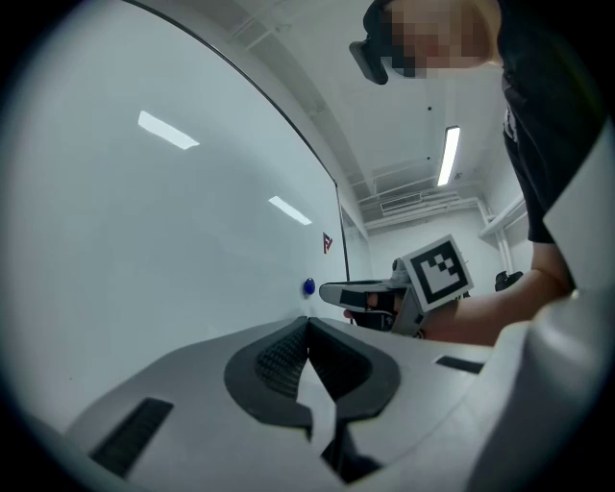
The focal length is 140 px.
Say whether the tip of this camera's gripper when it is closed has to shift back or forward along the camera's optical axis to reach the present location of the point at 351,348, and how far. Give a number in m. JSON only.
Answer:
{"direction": "back", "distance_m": 0.047}

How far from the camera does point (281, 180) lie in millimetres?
259

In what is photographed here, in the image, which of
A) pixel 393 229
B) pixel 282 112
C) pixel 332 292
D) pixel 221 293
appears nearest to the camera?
pixel 221 293

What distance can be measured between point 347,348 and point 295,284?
0.176m

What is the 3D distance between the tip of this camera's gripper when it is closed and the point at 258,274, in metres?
0.100

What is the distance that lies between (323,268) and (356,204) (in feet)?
10.648

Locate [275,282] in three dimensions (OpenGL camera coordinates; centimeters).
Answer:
(-4.6, -5.1, -19.9)

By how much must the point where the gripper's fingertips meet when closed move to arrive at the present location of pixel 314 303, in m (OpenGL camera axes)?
(0.005, -0.058, -0.162)

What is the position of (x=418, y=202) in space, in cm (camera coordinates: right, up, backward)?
(264.9, 106.0, -291.1)

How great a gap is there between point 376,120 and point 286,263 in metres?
2.596

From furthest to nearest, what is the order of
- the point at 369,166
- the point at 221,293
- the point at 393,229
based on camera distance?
the point at 393,229 > the point at 369,166 > the point at 221,293

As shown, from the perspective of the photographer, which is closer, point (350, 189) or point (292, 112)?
point (292, 112)

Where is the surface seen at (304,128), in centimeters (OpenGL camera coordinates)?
(-4.7, 142.9, -146.6)

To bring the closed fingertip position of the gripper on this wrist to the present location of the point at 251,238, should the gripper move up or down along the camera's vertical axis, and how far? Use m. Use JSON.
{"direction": "up", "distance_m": 0.063}

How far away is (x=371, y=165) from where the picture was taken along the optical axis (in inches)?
97.61

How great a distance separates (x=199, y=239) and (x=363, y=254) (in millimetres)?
2875

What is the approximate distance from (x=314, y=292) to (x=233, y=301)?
17.1cm

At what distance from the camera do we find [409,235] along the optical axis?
135.50 inches

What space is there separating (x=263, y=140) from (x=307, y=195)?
0.157 metres

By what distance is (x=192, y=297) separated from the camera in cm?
10.6

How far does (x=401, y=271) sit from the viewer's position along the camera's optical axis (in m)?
0.173

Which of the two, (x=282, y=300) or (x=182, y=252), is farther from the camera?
(x=282, y=300)

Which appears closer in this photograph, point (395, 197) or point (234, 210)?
point (234, 210)

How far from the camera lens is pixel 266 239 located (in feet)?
0.661

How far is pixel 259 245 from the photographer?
18.9 centimetres

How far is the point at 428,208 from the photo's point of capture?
2.913 metres

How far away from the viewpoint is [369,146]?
2.087 meters
